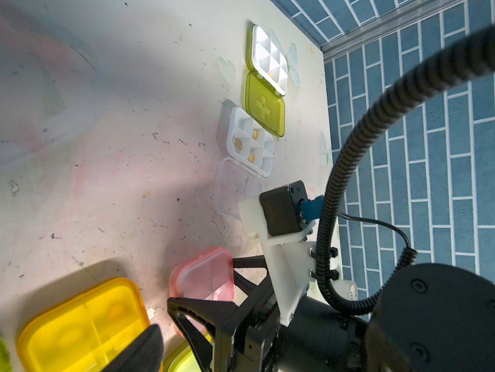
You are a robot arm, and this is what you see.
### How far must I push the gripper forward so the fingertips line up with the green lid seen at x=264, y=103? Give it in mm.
317 millimeters

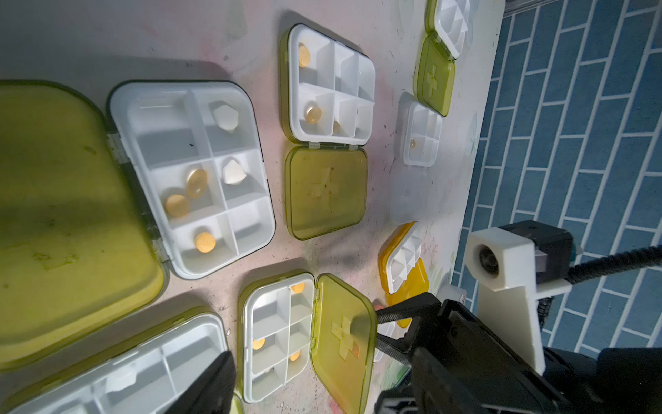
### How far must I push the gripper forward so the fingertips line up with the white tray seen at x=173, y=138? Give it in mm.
54 millimeters

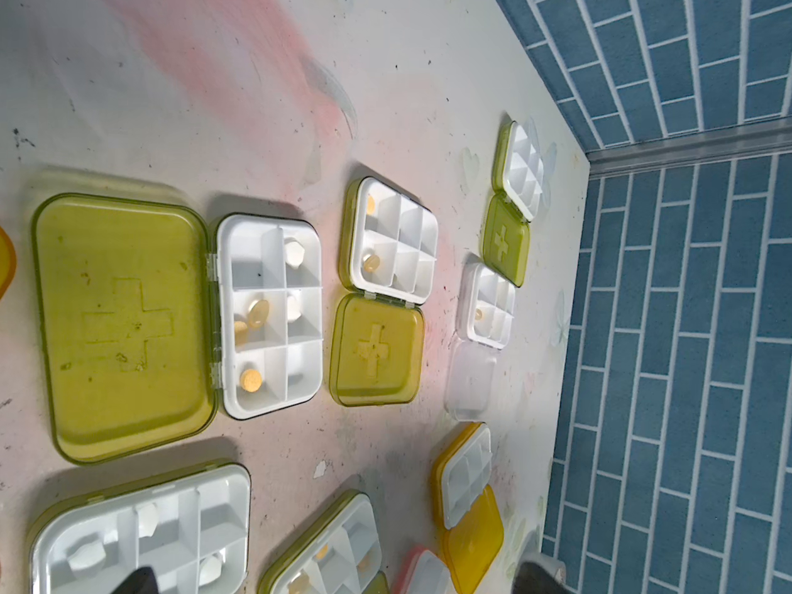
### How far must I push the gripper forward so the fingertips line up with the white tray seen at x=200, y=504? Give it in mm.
83 millimeters

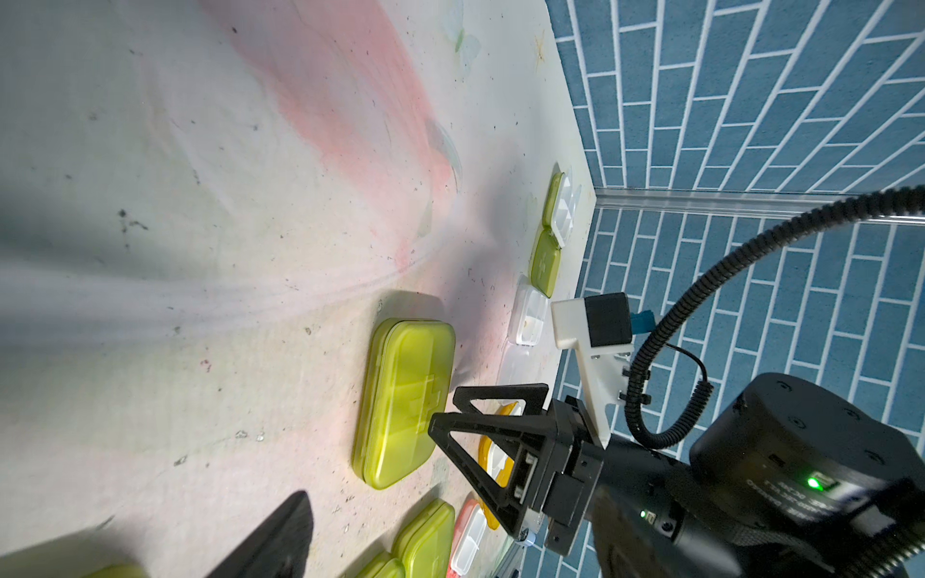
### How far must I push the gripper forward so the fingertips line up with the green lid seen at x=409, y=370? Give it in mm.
100 millimeters

